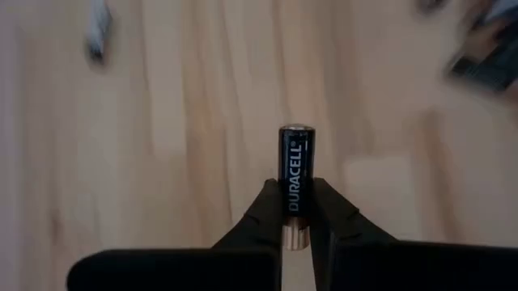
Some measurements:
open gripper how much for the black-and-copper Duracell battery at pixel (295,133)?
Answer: 0.011 metres
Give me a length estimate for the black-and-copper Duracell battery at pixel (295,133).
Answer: 0.044 metres
